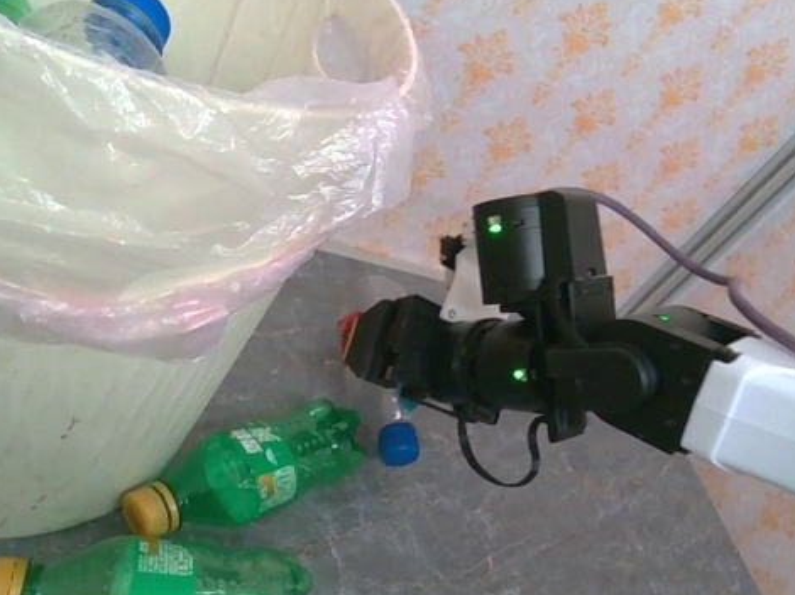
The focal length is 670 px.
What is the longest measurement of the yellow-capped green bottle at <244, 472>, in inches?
6.1
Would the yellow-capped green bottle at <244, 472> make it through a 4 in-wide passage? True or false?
True
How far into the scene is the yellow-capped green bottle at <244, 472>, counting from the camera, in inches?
15.9
